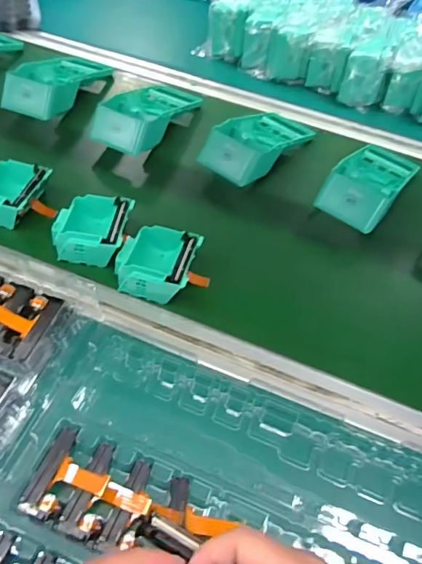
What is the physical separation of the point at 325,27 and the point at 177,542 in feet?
2.498

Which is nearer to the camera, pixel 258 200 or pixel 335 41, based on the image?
pixel 258 200

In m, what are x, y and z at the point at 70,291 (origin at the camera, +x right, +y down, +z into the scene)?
(-0.133, 0.009, 0.429)

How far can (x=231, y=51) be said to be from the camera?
797mm

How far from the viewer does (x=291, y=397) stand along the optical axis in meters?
0.397

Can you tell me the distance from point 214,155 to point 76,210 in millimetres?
190

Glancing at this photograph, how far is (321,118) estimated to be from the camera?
0.724 m

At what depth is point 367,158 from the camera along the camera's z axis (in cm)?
64.3

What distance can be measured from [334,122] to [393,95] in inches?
4.34

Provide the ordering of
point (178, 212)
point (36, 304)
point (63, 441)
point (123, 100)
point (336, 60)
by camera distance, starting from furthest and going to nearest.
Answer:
point (336, 60) > point (123, 100) > point (178, 212) > point (36, 304) > point (63, 441)

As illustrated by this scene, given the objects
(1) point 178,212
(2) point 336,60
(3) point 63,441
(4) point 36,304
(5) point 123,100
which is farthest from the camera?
(2) point 336,60

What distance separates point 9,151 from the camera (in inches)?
24.37

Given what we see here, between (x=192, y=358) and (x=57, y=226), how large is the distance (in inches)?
8.41

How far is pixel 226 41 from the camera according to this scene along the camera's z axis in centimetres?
78.8

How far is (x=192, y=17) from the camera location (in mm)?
1079

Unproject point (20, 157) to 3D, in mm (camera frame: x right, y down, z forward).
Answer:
(-260, -169, 614)

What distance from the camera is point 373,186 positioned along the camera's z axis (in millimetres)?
610

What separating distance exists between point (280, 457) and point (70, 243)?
0.979 feet

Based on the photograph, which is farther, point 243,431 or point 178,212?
point 178,212

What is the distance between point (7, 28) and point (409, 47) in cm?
69.4

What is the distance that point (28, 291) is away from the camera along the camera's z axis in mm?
419

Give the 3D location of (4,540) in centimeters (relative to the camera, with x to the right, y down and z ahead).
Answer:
(-14.6, 18.3, 32.0)
